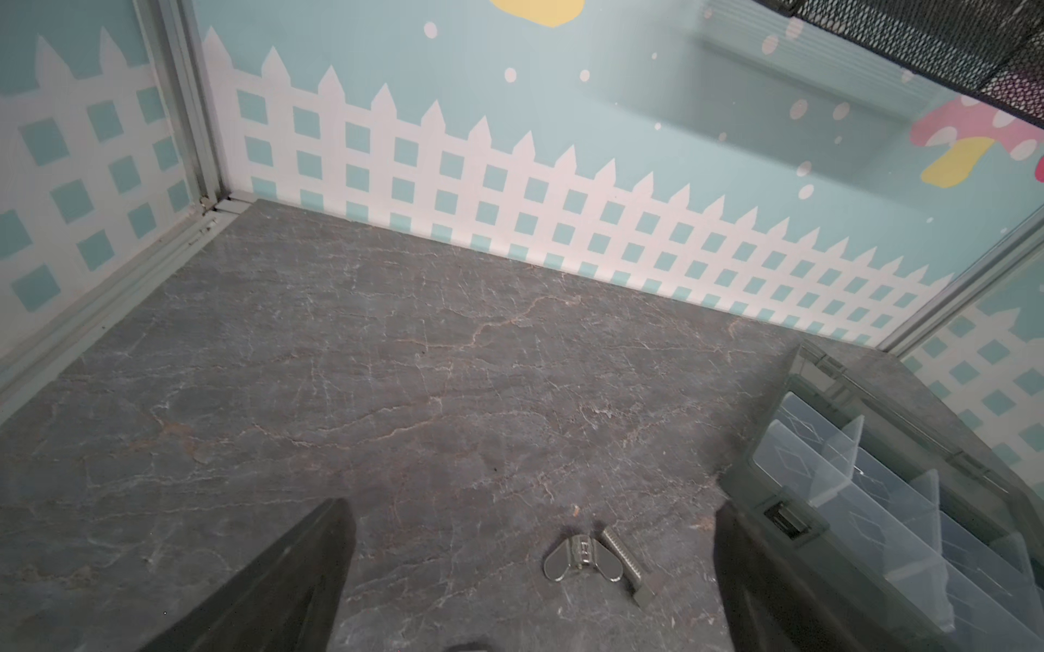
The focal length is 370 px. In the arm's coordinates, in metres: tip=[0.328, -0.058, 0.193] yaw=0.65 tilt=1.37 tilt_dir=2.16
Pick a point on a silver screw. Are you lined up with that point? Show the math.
Silver screw: at (647, 582)
Where the gripper would land if lowered straight down: below the picture
Error right in the picture ≈ 0.149 m
Error up in the picture ≈ 0.052 m
Picture right, in the arm's axes = (cos(yaw), sin(yaw)) = (cos(0.65), sin(0.65)) = (0.796, 0.605)
Picture up, in the arm's axes = (-sin(yaw), cos(yaw)) = (-0.605, 0.796)
Move = error right × picture right + error up × picture up = 0.149 × (0.796, 0.605) + 0.052 × (-0.605, 0.796) = (0.087, 0.132) m
Target = tip + move = (0.328, -0.058) + (0.087, 0.132) = (0.415, 0.074) m
Length of the move = √(0.087² + 0.132²) = 0.158 m
Lined up (within 0.02 m)? 0.158 ≥ 0.02, so no
